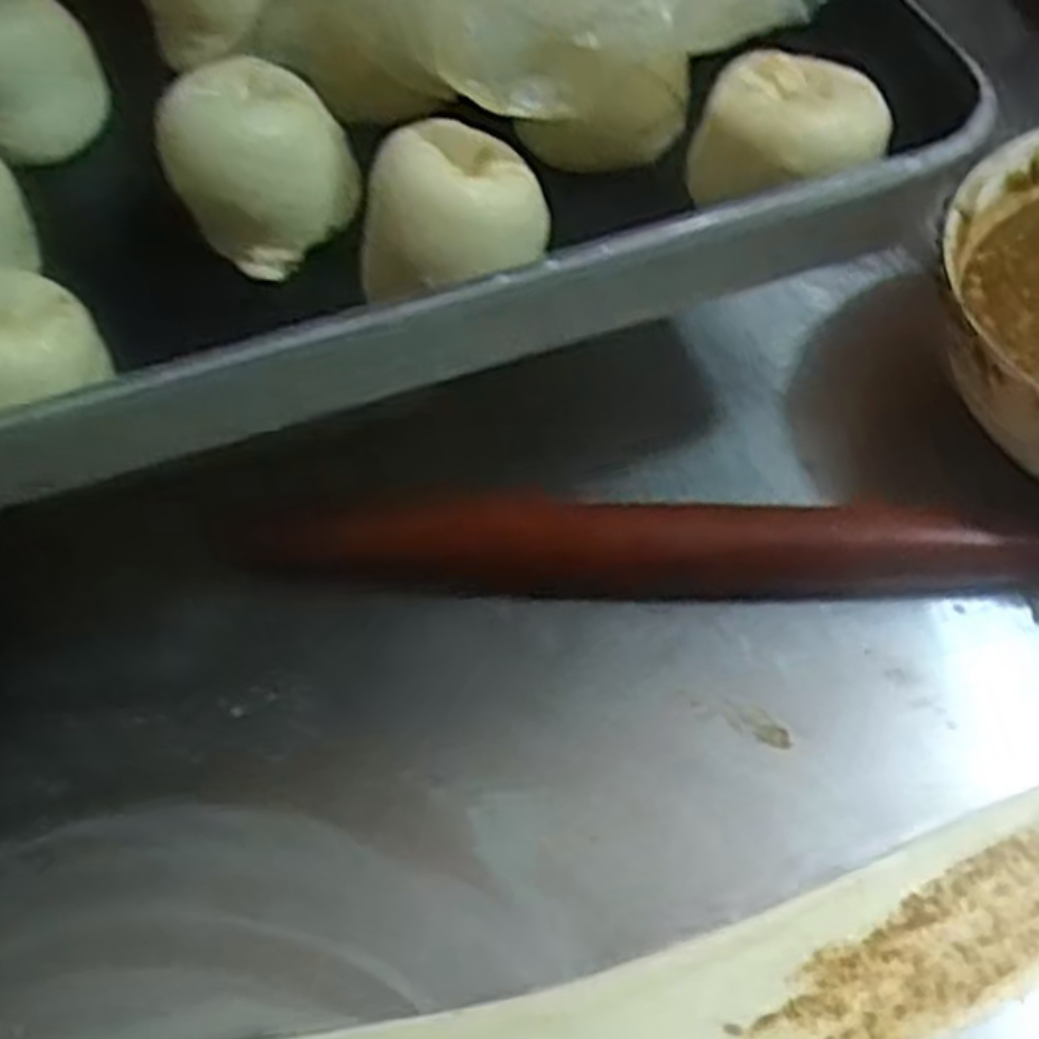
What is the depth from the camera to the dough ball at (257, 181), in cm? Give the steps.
Edges: (189, 71), (320, 245)
Physical size across the view ≈ 7.3 cm
Size in the image = √((320 - 189)² + (245 - 71)²) = 218 px
Focal length ≈ 1180 px
Distance from the camera = focal length · physical size / size in the image = 1180 · 7.3 / 218 = 39.5 cm
